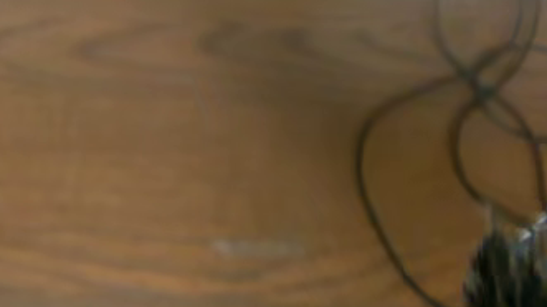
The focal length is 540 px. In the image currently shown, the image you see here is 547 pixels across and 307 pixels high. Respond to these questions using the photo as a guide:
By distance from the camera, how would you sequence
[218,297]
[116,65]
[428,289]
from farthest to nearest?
1. [116,65]
2. [428,289]
3. [218,297]

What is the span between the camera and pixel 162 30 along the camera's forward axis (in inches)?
22.30

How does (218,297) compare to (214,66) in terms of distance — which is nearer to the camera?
(218,297)

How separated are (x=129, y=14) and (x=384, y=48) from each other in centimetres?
28.1

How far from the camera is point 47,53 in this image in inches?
21.09

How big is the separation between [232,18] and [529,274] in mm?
531

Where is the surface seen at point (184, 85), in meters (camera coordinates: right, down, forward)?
(-0.093, -0.071, 0.547)

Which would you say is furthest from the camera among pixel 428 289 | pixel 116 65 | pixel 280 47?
pixel 280 47

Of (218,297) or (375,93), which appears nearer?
(218,297)

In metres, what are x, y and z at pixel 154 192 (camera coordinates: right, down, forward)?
(-0.113, 0.037, 0.501)

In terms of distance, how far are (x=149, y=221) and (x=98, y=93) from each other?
0.145 metres

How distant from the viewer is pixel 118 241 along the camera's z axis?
480 mm

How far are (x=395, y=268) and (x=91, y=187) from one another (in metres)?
0.285

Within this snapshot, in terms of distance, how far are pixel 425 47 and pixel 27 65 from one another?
1.409 ft

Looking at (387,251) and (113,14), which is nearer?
(387,251)

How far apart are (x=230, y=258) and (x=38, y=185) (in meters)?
0.191

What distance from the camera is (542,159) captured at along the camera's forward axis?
57.4cm

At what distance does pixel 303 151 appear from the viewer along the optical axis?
53.9 centimetres

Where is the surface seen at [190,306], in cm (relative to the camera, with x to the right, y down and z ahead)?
(-7.2, 13.0, 47.1)

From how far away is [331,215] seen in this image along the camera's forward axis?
52.0 centimetres

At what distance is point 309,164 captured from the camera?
1.755 feet

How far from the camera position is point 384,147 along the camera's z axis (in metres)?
0.553

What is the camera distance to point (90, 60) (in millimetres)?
541
